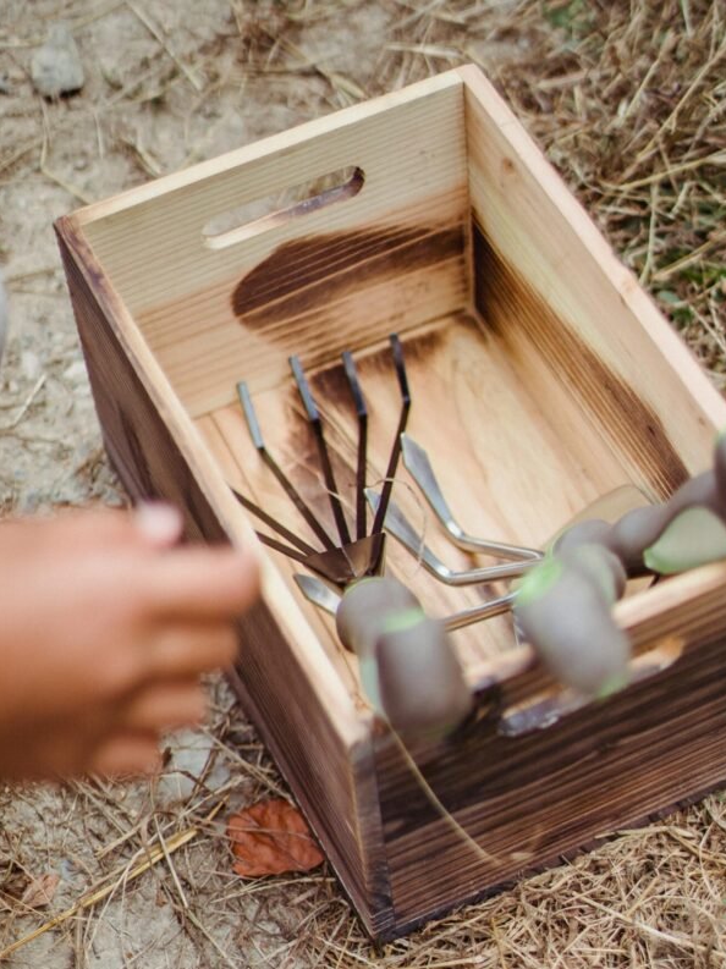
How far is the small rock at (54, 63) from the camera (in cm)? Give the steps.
Endpoints: (58, 25), (58, 98)
Actual size ≈ 8.5 cm
Size in pixels = 98 - 25 = 73 px
Focal length ≈ 1530 px
Depth = focal length × actual size / size in pixels = 1530 × 8.5 / 73 = 178.2 cm
